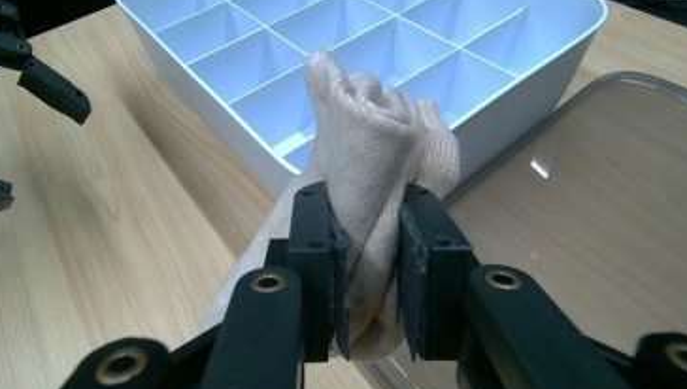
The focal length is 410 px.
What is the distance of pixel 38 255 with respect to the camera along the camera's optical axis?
0.879ft

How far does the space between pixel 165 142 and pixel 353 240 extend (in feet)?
0.925

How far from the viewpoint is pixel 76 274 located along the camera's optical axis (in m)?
0.257

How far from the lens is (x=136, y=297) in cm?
24.5

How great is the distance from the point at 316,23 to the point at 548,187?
0.718 feet

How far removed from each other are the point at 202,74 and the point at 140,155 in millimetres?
84

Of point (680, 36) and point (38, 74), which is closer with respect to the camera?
point (38, 74)

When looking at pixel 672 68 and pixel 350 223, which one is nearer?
pixel 350 223

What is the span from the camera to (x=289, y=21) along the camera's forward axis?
0.322 m

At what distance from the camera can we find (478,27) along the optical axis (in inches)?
13.67

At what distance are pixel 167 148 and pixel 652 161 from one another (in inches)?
13.71

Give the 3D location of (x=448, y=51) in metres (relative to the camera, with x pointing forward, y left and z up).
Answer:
(0.288, -0.073, 0.100)

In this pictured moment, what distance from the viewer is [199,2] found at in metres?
0.375

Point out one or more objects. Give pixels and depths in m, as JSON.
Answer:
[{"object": "rolled sock", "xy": [370, 150], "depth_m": 0.084}]

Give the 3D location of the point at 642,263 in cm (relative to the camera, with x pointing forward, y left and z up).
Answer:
(23.7, -16.8, -3.9)

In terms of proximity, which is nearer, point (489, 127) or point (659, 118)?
point (489, 127)

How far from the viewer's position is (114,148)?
326mm

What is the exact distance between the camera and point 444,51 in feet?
0.954
